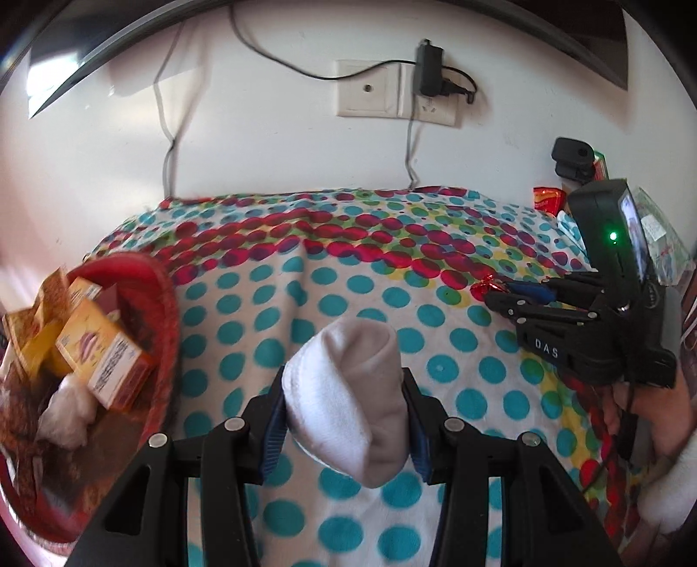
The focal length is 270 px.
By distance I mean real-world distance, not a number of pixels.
pixel (x=201, y=254) ↔ pixel (x=444, y=189) distance	362 millimetres
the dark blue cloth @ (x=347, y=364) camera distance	not in the image
measured depth of the rolled white sock	75 millimetres
red basket (x, y)	(x=168, y=314)
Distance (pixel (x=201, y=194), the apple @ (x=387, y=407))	no apple in view
dotted cloth (x, y)	(x=305, y=287)
distance camera to pixel (x=351, y=225)	308 millimetres
